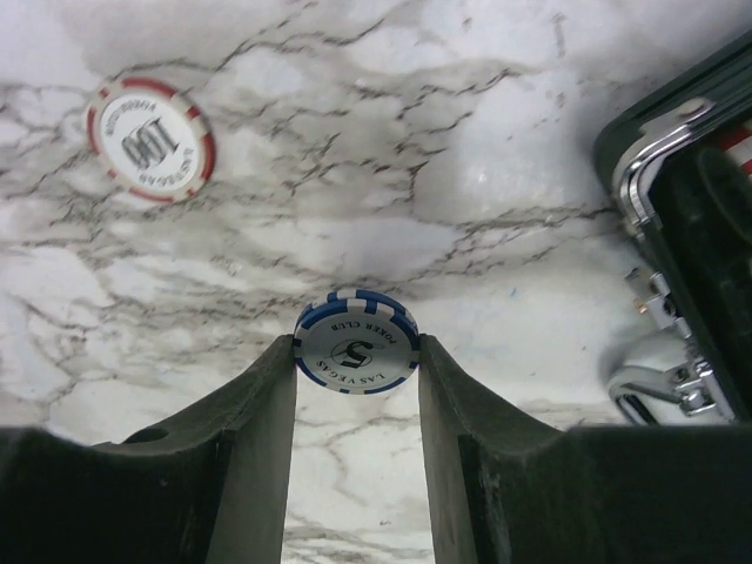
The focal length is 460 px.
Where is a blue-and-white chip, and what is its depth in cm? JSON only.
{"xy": [356, 343], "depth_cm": 14.0}
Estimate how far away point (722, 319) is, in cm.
13.1
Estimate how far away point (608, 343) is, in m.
0.188
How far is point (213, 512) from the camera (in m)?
0.062
